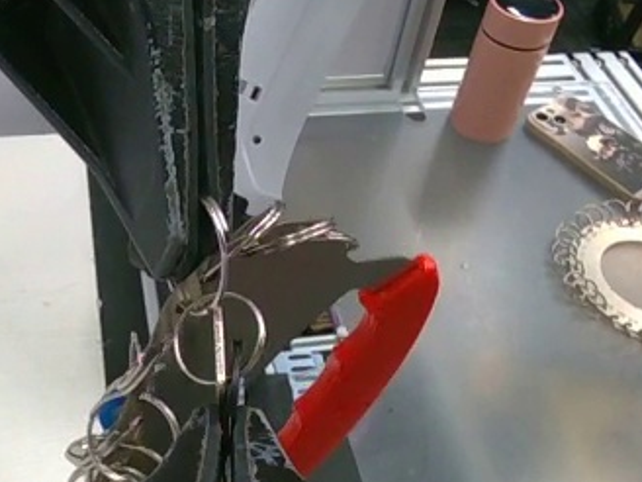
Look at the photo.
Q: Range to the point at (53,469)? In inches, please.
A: About 19.1 in.
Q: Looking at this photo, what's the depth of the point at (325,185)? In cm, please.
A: About 72.0 cm.
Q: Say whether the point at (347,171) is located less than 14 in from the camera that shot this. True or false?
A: False.
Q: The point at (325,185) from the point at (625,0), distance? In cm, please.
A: About 213.6 cm.
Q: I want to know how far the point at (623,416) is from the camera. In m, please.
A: About 0.594 m.
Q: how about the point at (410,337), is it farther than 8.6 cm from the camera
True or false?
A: True.
